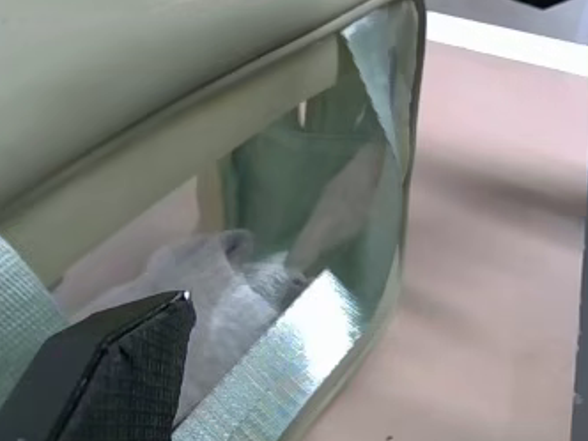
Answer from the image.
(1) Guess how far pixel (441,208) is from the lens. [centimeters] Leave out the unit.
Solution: 39.7
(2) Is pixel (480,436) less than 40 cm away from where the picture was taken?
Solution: Yes
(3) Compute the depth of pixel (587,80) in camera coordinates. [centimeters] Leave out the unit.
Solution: 58.7
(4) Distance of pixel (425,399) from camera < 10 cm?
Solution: No
